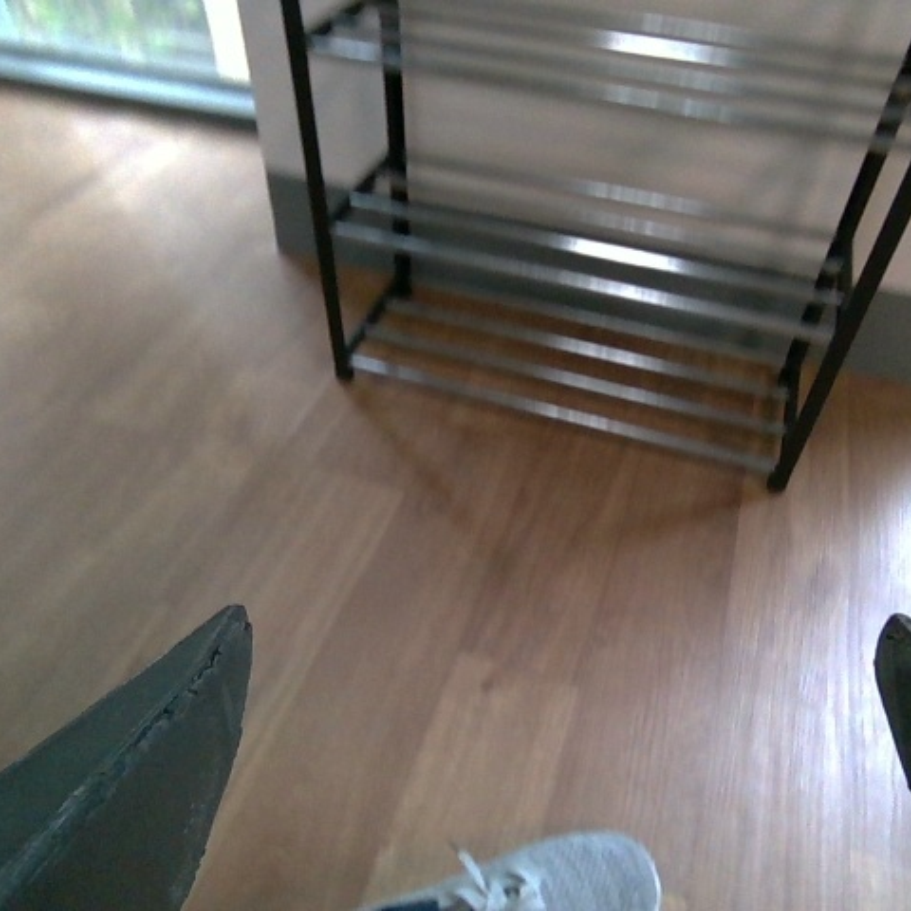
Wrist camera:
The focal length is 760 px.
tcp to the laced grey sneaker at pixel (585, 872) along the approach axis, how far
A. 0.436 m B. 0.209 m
B.

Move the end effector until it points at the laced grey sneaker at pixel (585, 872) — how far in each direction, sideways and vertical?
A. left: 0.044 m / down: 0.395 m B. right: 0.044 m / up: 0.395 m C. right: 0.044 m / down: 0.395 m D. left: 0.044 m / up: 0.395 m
C.

